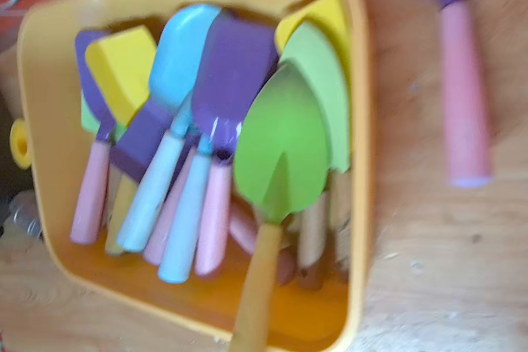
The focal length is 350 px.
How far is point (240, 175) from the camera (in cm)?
27.4
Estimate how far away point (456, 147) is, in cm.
20.3
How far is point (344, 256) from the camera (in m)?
0.285
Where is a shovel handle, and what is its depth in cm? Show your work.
Location: (465, 111)
Edges: (455, 1), (471, 187)
Apparent size = √((471 − 455)² + (187 − 1)²) = 187 px
True size ≈ 10.3 cm
Depth = focal length × true size / apparent size = 350 × 10.3 / 187 = 19.3 cm
